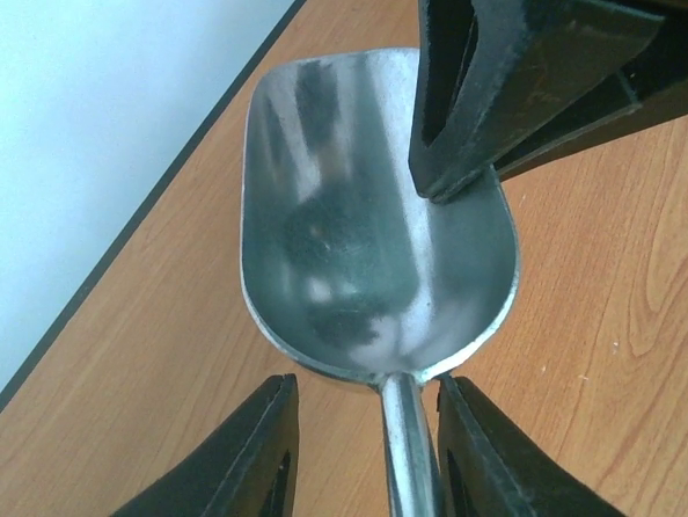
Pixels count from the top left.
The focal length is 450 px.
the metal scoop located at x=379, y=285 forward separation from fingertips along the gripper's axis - 42 mm
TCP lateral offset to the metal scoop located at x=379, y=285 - right by 3 mm
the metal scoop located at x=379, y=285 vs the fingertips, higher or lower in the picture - higher
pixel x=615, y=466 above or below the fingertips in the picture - below
